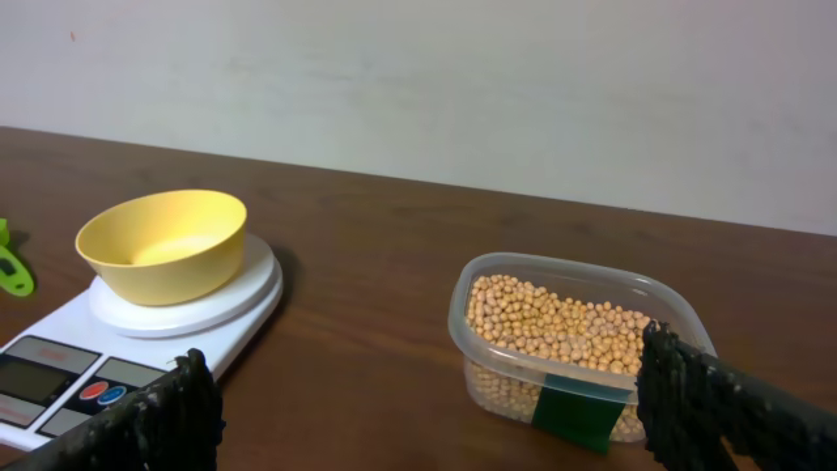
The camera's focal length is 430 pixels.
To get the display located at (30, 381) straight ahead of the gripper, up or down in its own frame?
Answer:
down
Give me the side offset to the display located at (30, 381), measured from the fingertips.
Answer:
9.9 inches to the left
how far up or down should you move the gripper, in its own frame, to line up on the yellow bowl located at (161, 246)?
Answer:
3.7 inches down
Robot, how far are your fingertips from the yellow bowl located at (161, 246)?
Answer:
14.1 inches
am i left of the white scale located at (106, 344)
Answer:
no
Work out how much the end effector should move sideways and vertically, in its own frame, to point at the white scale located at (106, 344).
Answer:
8.7 inches to the left; 4.9 inches down
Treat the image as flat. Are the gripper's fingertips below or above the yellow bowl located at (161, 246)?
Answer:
below
